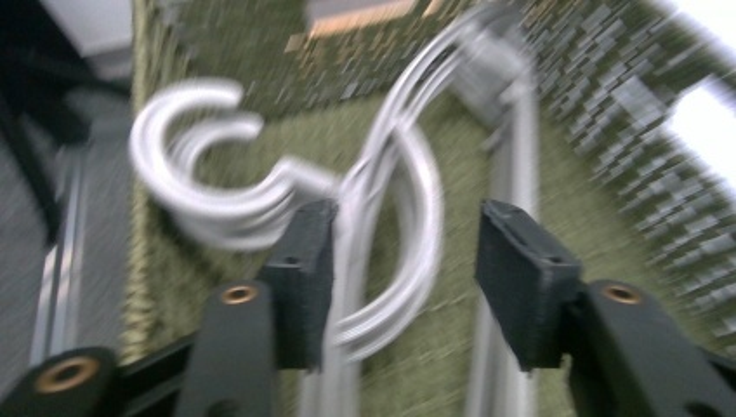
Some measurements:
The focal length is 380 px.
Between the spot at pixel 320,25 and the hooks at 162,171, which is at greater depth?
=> The spot at pixel 320,25.
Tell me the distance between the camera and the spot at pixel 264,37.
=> 25.3 centimeters.
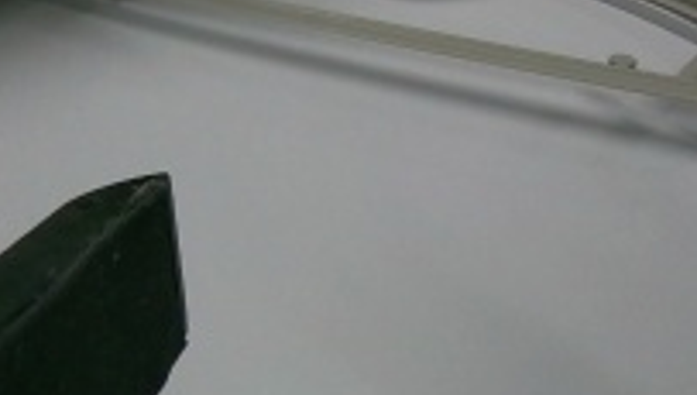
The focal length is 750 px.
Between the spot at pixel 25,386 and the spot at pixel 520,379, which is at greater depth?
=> The spot at pixel 520,379.
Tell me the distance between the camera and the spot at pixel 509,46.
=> 28.3 centimeters.
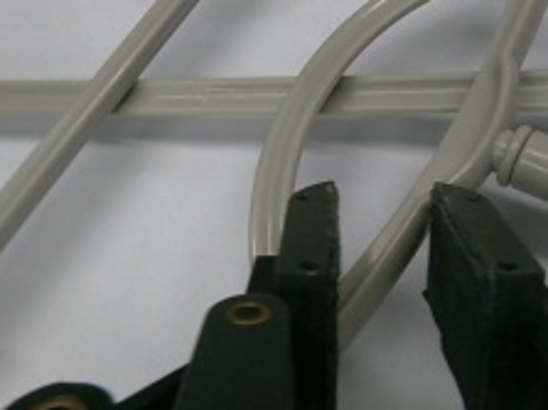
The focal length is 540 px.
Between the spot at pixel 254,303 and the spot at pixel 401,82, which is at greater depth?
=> The spot at pixel 401,82.
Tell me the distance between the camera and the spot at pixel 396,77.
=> 11.2 centimeters.
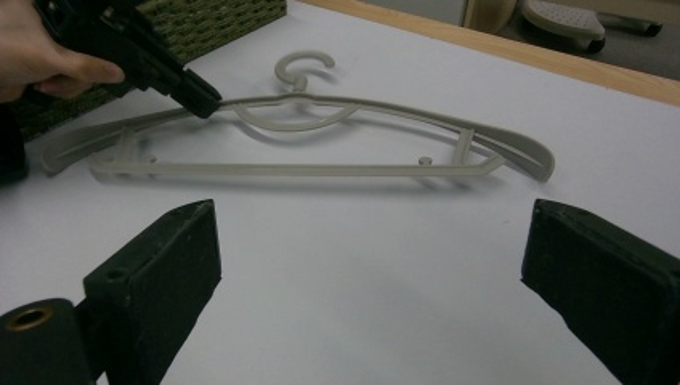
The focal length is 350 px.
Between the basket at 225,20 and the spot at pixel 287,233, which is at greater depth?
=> The basket at 225,20.
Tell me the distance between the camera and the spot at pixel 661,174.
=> 26.6 centimeters.
